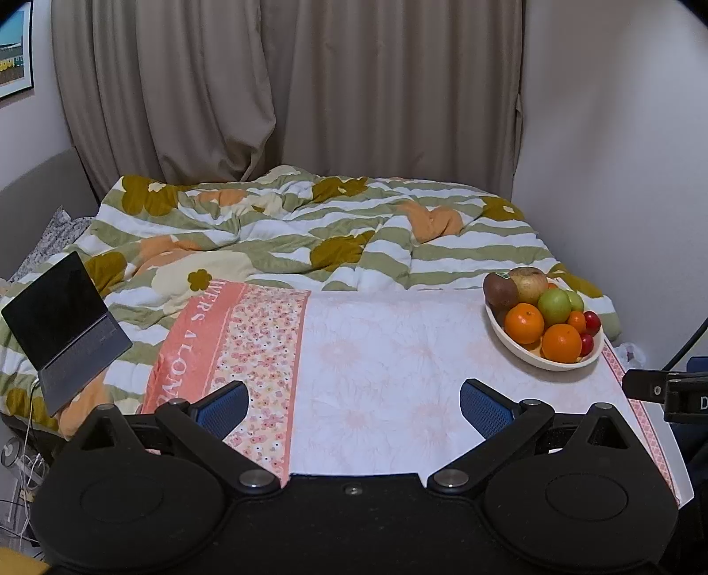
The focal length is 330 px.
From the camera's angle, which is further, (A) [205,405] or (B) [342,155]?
(B) [342,155]

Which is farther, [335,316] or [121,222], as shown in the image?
[121,222]

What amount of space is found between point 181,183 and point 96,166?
1.705 ft

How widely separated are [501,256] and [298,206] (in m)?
0.73

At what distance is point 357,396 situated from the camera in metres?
0.38

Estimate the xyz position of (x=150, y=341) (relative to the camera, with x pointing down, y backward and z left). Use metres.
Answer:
(0.079, -0.681, 0.487)

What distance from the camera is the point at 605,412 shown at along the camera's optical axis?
0.08 meters

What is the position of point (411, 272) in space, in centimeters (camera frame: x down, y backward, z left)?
(-9.8, -89.3, -15.6)

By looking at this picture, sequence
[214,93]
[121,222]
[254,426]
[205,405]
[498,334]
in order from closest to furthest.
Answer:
[205,405] < [254,426] < [498,334] < [121,222] < [214,93]

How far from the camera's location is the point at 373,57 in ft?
3.68

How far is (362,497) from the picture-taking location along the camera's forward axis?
5.7 cm

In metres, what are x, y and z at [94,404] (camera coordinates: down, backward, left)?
(0.218, -0.551, 0.587)

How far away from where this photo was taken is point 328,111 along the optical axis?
51.15 inches

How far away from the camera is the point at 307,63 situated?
1088 mm

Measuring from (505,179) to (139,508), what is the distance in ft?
5.54

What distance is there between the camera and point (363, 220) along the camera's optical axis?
1049mm

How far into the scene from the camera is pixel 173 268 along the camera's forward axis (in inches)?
31.93

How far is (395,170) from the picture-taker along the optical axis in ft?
4.85

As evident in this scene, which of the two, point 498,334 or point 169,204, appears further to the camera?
point 169,204

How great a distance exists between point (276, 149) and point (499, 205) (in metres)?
1.00

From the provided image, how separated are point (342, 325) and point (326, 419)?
15.0 centimetres

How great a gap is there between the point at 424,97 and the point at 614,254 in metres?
1.02

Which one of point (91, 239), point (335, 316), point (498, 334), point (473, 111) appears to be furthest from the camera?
point (473, 111)
